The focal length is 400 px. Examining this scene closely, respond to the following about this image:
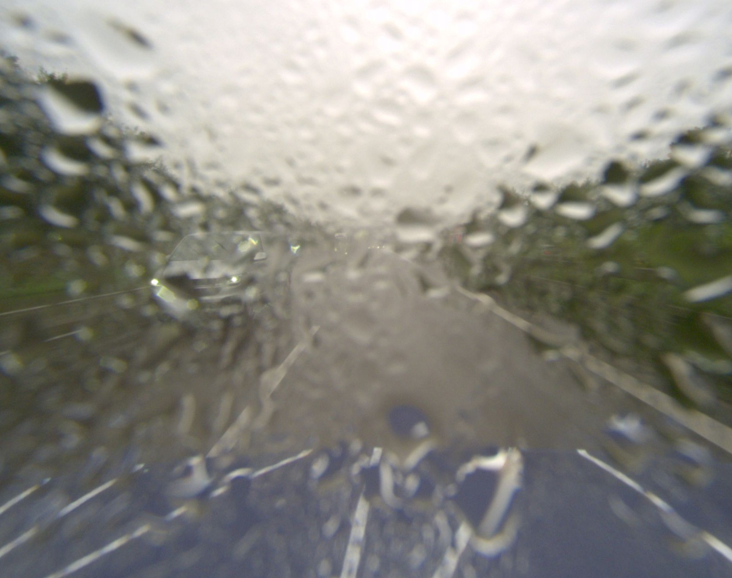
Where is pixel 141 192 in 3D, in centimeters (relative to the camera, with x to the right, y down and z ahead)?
(-1824, -799, 3242)

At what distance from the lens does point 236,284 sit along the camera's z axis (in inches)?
311

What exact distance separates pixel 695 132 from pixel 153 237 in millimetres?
50049

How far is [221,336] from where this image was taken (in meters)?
7.70

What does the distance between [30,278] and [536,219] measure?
73696 millimetres

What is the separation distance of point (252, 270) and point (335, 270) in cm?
1260

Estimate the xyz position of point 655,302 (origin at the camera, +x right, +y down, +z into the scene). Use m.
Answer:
(4.58, 0.20, 6.18)

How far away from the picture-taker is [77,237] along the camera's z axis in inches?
1002

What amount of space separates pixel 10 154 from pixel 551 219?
70.0 m

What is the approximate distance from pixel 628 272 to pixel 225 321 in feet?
27.5

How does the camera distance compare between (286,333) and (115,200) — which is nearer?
(286,333)

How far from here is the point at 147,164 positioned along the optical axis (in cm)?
3246

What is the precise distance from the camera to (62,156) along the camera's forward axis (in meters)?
24.1

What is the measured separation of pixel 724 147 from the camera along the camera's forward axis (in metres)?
34.8

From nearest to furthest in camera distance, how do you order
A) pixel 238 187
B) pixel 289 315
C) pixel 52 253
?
pixel 289 315 < pixel 52 253 < pixel 238 187

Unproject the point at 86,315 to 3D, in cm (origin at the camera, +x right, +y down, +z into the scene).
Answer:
(-725, 62, 1073)

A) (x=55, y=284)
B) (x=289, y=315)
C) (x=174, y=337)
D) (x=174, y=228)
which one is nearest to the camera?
(x=174, y=337)

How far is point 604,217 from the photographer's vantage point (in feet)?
169

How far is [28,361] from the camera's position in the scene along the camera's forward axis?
6519mm

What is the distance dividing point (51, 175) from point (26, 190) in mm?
2699

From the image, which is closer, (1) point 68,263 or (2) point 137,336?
(2) point 137,336

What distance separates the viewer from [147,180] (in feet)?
107

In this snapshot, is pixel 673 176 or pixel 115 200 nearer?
pixel 115 200
